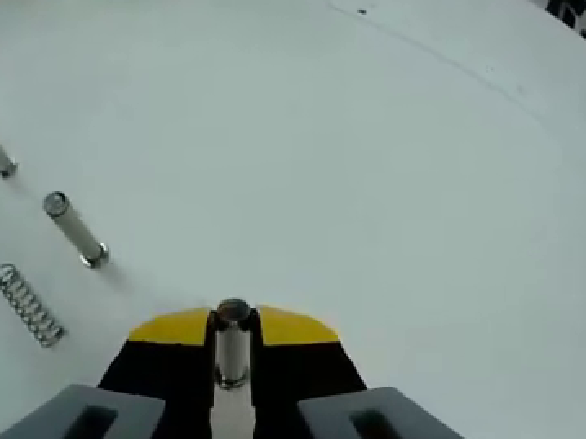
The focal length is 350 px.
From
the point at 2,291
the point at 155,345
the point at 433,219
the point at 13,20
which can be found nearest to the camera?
the point at 155,345

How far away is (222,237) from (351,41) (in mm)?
257

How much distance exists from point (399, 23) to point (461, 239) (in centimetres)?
29.4

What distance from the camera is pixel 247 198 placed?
8.22 inches

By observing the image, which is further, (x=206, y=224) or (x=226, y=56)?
(x=226, y=56)

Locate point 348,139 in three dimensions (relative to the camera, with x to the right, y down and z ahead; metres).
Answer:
(0.042, -0.057, 0.249)

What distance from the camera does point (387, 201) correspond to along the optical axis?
0.742ft

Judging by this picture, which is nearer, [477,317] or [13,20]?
[477,317]

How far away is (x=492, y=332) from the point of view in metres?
0.190

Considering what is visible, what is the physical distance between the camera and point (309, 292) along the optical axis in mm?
186

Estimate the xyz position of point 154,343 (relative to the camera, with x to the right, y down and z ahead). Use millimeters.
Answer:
(-35, 34, 83)

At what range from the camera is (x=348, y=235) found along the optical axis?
208 mm

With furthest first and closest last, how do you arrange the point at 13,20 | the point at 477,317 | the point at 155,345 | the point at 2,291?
the point at 13,20
the point at 477,317
the point at 2,291
the point at 155,345

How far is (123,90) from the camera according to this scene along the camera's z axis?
0.239 metres

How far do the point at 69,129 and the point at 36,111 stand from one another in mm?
45

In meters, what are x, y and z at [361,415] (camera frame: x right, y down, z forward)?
(0.015, 0.039, 0.060)

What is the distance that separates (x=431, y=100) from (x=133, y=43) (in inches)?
11.51

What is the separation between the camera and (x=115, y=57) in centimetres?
25.8

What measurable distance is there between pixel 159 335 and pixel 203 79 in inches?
9.00

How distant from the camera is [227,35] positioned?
0.298 metres

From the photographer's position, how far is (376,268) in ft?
0.656

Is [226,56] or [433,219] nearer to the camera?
[433,219]

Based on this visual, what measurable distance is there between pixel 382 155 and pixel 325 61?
0.117 meters
